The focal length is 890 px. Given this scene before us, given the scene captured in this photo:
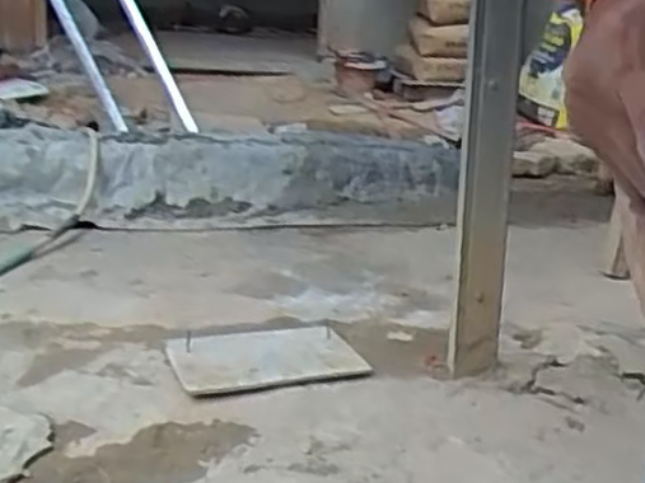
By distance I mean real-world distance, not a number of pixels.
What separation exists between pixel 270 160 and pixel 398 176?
41.3 centimetres

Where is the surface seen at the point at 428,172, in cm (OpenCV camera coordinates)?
(34.0, -22.3, 285.9)

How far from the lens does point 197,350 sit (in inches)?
60.87

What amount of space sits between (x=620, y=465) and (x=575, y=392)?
20.9 centimetres

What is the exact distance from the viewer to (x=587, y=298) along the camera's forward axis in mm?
2398

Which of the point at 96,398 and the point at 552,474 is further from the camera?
the point at 96,398

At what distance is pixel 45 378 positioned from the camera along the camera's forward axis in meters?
1.510

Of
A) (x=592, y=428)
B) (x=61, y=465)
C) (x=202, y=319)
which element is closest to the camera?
(x=61, y=465)

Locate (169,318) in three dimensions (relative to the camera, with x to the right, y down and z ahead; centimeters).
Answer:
(-30.4, 15.3, 177.7)

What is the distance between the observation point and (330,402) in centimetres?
142.0

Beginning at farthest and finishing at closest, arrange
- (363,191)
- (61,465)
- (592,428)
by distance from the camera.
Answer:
(363,191), (592,428), (61,465)

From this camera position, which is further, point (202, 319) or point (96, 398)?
point (202, 319)

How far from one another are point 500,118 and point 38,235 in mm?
1331

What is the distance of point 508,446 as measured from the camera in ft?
4.335

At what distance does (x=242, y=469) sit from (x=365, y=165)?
175.3 centimetres

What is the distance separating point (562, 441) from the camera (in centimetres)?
133.0

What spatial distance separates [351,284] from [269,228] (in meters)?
0.567

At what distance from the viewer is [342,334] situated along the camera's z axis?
169.1cm

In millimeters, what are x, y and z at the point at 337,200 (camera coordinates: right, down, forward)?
(47, -128, 2755)

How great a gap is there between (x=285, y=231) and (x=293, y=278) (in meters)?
0.465

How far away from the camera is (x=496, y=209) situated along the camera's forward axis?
1466mm

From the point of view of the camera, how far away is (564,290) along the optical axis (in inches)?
95.03
